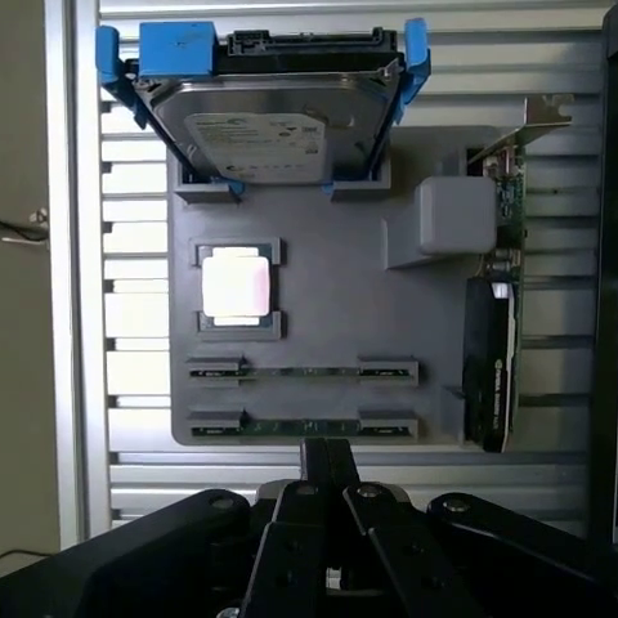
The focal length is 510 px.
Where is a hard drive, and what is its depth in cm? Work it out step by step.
Position in the image: (256, 108)
Edges: (125, 104), (409, 101)
Apparent span = √((409 − 125)² + (104 − 101)²) = 284 px
Real span ≈ 11.2 cm
Distance = focal length × real span ÷ apparent span = 510 × 11.2 ÷ 284 = 20.1 cm
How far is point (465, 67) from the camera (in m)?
0.331
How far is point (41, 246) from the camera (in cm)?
125.1
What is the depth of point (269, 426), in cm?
32.5
